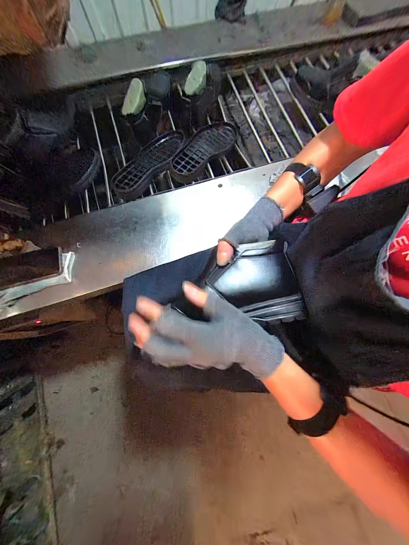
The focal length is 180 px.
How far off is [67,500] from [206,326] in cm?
133.2

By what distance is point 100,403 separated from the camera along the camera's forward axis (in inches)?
39.77

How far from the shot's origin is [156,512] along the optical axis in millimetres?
916

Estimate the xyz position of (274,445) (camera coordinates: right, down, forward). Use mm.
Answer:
(425, 1046, 1107)

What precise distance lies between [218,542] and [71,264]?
142.4 cm

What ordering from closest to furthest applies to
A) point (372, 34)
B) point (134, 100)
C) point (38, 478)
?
point (134, 100)
point (372, 34)
point (38, 478)

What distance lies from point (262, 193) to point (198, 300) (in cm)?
43.4

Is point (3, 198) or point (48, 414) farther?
point (48, 414)

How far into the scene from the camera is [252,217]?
337 mm

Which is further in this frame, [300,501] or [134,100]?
[300,501]

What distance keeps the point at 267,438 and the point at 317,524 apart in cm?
36.6

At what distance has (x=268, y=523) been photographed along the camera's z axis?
907 mm

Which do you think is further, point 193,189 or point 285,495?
point 285,495

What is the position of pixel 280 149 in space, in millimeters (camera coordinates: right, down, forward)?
(287, -466, 695)

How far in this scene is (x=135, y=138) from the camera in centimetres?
57.1

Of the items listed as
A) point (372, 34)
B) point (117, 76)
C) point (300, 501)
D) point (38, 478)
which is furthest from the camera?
point (300, 501)

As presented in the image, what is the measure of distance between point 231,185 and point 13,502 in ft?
4.720

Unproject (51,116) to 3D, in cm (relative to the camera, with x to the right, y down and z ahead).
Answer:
(-46.0, -47.2, 55.3)

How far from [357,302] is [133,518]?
148.6 cm

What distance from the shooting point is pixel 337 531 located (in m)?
0.920

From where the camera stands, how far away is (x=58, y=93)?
55.8 cm

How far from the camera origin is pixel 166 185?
0.591 meters

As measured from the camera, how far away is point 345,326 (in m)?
0.230
